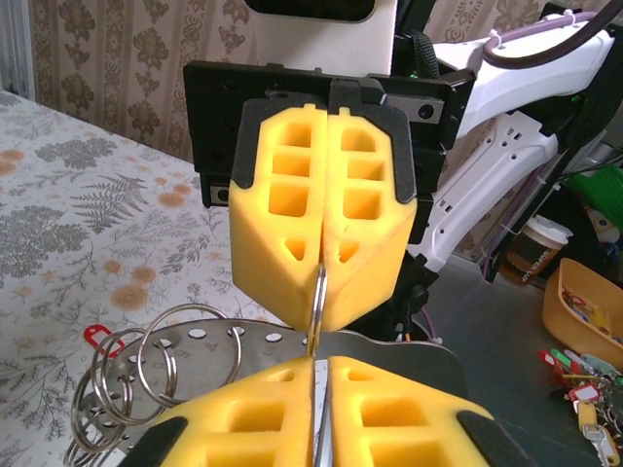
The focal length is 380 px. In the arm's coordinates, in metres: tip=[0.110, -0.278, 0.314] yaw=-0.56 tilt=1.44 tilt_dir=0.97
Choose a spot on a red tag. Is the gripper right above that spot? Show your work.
Red tag: at (91, 338)
Spot straight below the gripper: below the picture
Offset right in the picture ≈ -0.153 m
Offset up in the picture ≈ 0.207 m
Picture right, in the arm's axes = (cos(yaw), sin(yaw)) = (cos(-0.56), sin(-0.56)) = (0.847, -0.531)
Picture up, in the arm's axes = (-sin(yaw), cos(yaw)) = (0.531, 0.847)
Move = offset right × picture right + offset up × picture up = -0.153 × (0.847, -0.531) + 0.207 × (0.531, 0.847) = (-0.020, 0.257) m
Goal = tip + move = (0.110, -0.278) + (-0.020, 0.257) = (0.090, -0.021) m
Length of the move = √((-0.020)² + 0.257²) = 0.258 m
Lined up (within 0.02 m)? 0.258 ≥ 0.02, so no
